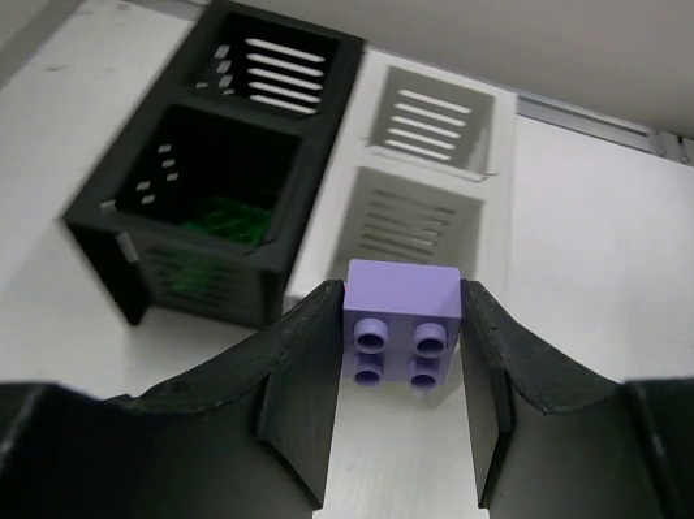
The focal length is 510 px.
- length (the black container seen at x=189, y=216): 204 mm.
- the black container seen at x=189, y=216 compared to the purple lego, nearer: The purple lego.
- the black container seen at x=189, y=216 aperture needed: 106 mm.
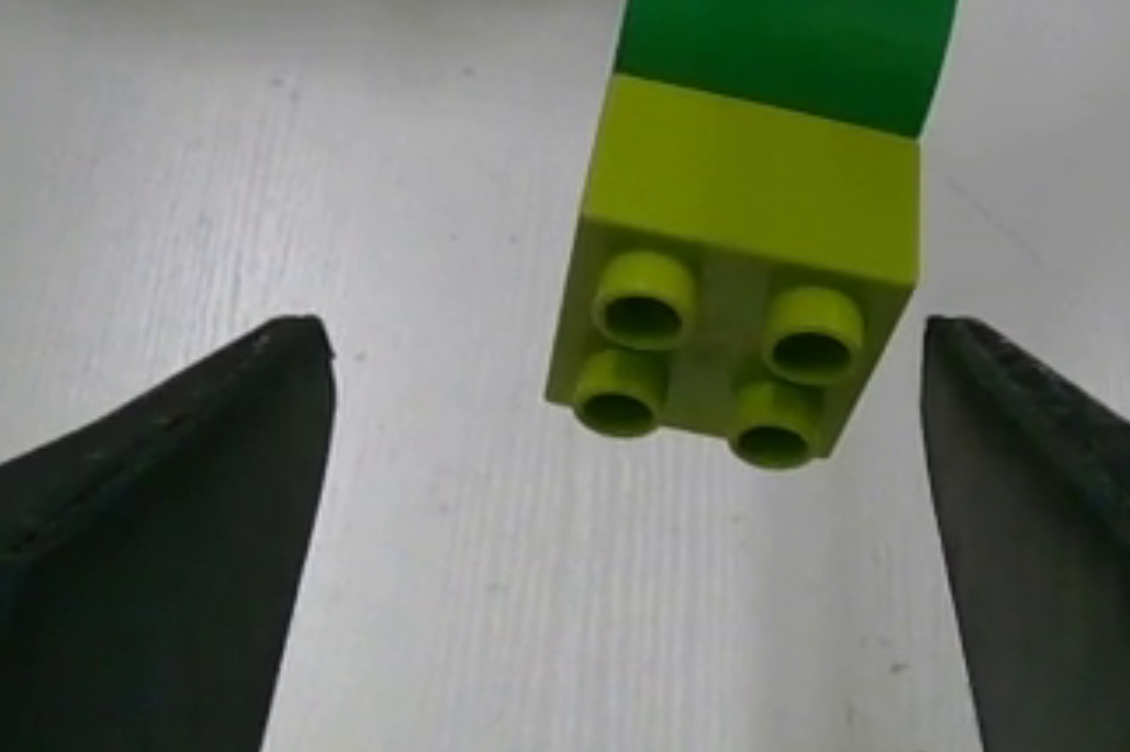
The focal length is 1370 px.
- the green lego seen at x=743, y=267 aperture needed: 30 mm.
